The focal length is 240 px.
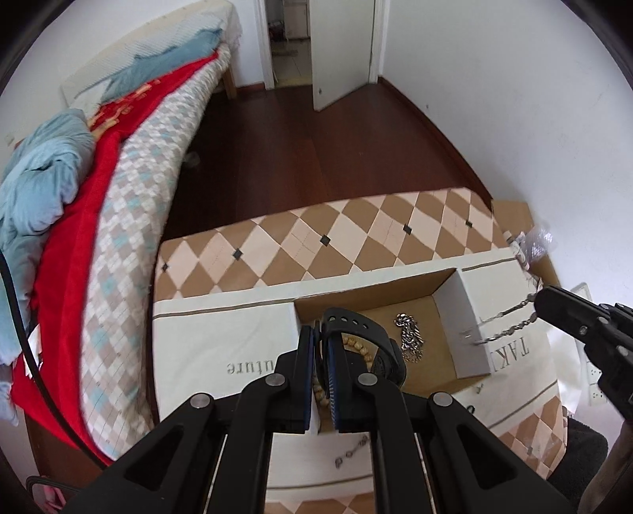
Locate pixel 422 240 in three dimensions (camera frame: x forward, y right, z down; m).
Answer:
(0.327, 0.150, -0.039)

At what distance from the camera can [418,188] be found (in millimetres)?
996

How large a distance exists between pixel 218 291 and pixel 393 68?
1.99m

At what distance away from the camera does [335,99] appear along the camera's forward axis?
137.7cm

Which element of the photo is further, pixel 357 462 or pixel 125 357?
pixel 125 357

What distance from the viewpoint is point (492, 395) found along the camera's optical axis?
0.728ft

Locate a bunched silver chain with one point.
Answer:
(410,342)

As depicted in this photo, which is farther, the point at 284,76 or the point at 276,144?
the point at 284,76

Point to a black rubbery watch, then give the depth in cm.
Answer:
(368, 336), 12.0 cm

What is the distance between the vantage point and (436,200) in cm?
36.3

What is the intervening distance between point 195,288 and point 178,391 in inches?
5.53

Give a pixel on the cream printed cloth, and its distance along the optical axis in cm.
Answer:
(222,340), 26.8 cm

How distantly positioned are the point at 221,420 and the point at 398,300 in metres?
0.25

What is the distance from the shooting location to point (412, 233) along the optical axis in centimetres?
33.2

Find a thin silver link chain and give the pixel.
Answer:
(510, 329)

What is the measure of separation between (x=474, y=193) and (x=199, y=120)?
84.9cm

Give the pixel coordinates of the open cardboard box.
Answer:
[469, 336]

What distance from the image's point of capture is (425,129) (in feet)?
4.07

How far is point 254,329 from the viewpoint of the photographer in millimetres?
274

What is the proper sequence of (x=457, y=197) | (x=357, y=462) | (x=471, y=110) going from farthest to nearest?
(x=471, y=110)
(x=457, y=197)
(x=357, y=462)

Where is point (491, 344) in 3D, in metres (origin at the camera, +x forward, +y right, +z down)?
(0.253, 0.233, 0.103)

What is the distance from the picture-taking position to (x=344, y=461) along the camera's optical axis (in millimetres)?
202
